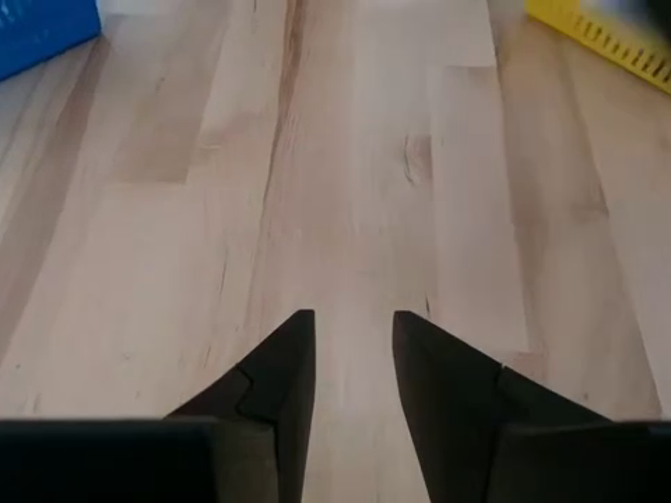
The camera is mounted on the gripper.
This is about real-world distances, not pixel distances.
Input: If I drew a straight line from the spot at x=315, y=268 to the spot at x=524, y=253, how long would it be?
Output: ~0.107 m
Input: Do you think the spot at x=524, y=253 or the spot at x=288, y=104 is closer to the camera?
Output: the spot at x=524, y=253
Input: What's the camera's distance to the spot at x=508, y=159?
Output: ~0.262 m
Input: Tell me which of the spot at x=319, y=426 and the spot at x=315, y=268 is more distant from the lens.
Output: the spot at x=315, y=268
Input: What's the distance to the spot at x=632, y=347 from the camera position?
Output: ~0.210 m
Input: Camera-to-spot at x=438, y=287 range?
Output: ~0.224 m
